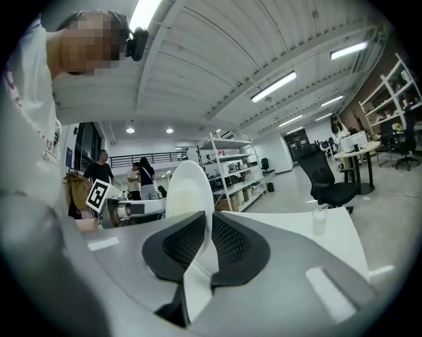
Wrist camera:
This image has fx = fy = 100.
In this image, the depth of the surface at x=283, y=85 is roughly 1.87 m.
The surface at x=225, y=197 sits 2.01 m from the camera.
The surface at x=254, y=75 has a depth from the camera of 1.53 m.
Measured point to point, the surface at x=225, y=197 and the surface at x=283, y=85 are 3.22 m apart.
Ranking the surface at x=266, y=130 and the surface at x=250, y=198 by depth, the farther comes out as the surface at x=266, y=130.
Checking the surface at x=134, y=199 against the surface at x=134, y=127, the one with less depth is the surface at x=134, y=199.
